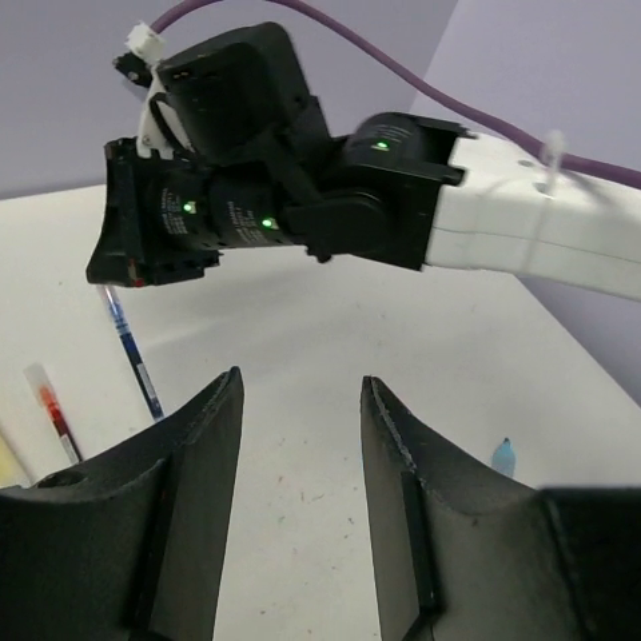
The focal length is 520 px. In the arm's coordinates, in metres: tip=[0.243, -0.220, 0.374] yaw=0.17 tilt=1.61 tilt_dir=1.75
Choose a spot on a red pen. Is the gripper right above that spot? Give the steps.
Red pen: at (36, 377)
Spot straight below the gripper: (180, 634)
Gap right in the picture ≈ -0.175 m
Gap up in the picture ≈ 0.200 m
Picture right, in the arm's axes = (cos(yaw), sin(yaw)) = (cos(0.17), sin(0.17)) = (0.986, 0.169)
Picture up, in the arm's axes = (-sin(yaw), cos(yaw)) = (-0.169, 0.986)
Move = gap right × picture right + gap up × picture up = -0.175 × (0.986, 0.169) + 0.200 × (-0.169, 0.986) = (-0.206, 0.168) m
Target = tip + move = (0.243, -0.220) + (-0.206, 0.168) = (0.037, -0.052) m
Distance to move = √((-0.206)² + 0.168²) = 0.266 m
Lined up (within 0.02 m)? 0.266 ≥ 0.02, so no
